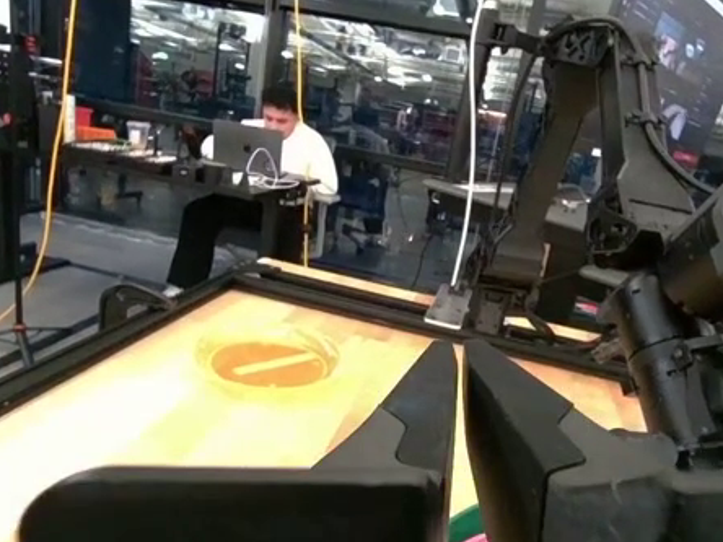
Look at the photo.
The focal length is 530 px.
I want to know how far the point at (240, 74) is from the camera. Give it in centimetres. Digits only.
348.1
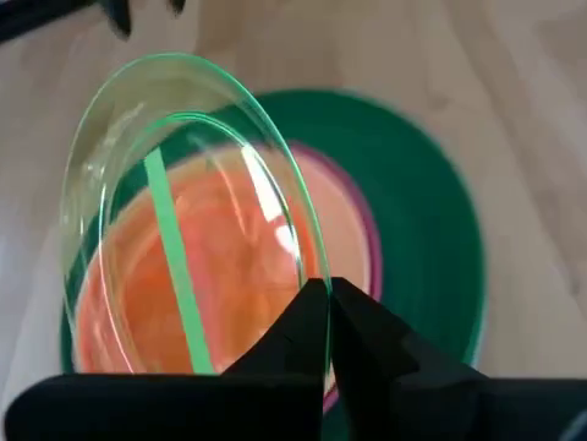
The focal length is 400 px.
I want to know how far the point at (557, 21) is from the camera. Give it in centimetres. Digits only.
27.0
